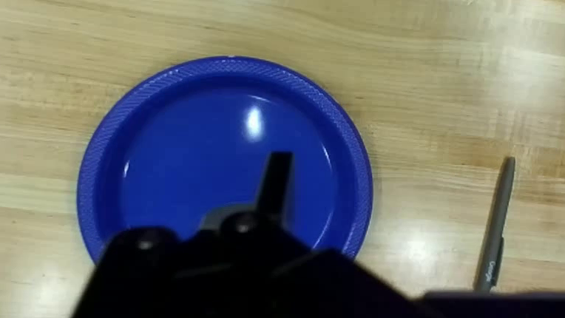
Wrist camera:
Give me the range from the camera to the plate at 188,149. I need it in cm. Around 44.0 centimetres.
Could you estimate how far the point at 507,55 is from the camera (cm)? Its depth is about 43.3 centimetres.
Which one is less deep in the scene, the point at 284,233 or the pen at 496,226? The point at 284,233, I think.
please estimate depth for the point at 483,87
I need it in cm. The point at 483,87 sits about 43.9 centimetres away.
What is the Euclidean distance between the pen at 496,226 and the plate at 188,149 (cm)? That's roughly 27.1 centimetres.
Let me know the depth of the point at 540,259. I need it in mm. It's roughly 480 millimetres from the lens.
